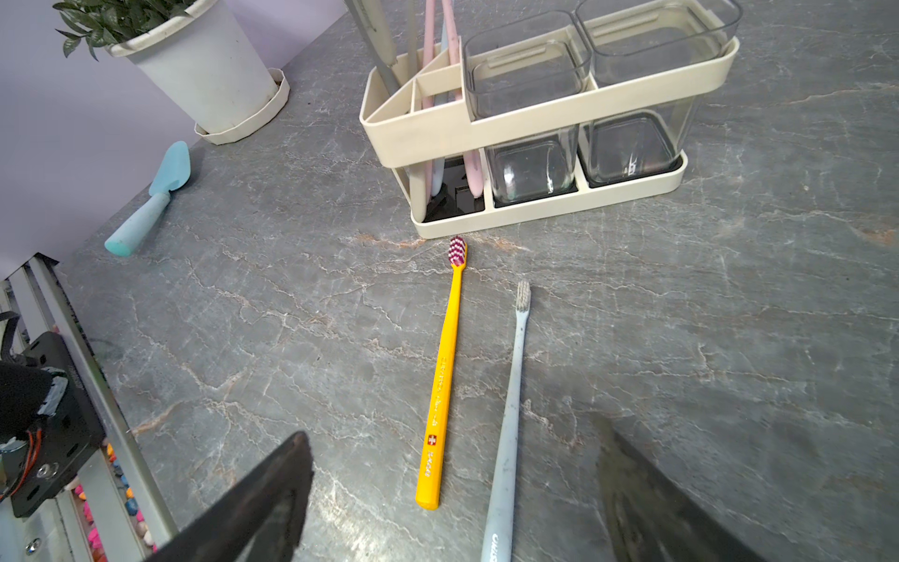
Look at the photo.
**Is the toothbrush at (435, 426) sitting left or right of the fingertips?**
left

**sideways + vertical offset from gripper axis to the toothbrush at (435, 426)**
left: 1.2 centimeters and down: 8.6 centimeters

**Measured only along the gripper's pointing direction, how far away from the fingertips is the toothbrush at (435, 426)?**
7.9 centimeters

